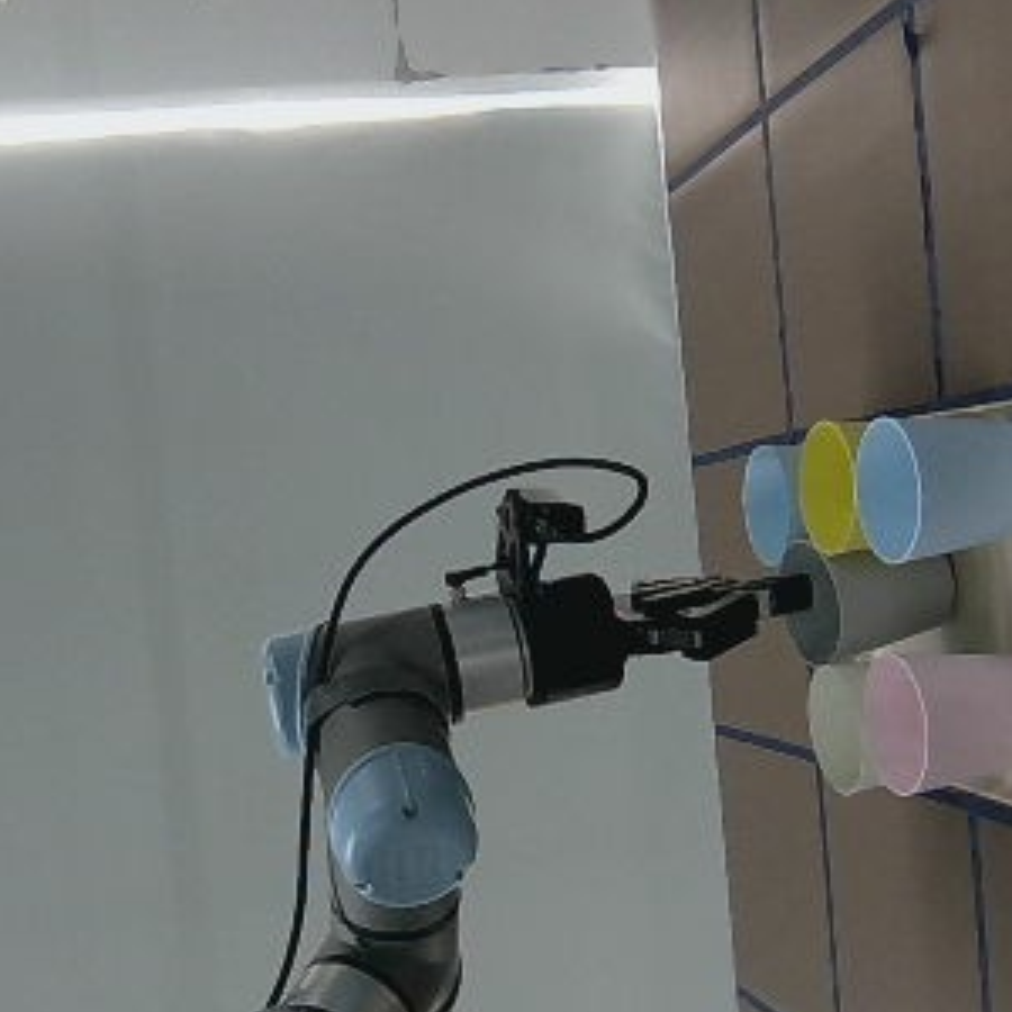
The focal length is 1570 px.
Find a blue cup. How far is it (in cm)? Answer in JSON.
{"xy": [949, 484], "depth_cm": 78.9}
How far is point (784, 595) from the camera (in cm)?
94.6
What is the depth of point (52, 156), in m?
2.54
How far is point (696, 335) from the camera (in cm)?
134.5
